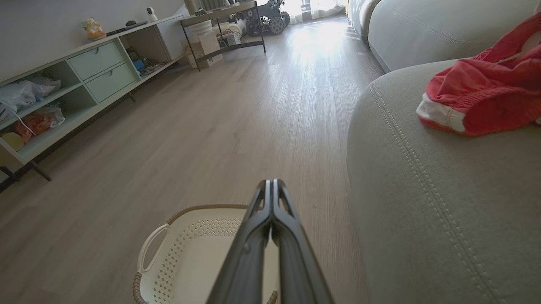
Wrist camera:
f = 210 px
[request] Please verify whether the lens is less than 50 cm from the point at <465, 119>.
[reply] yes
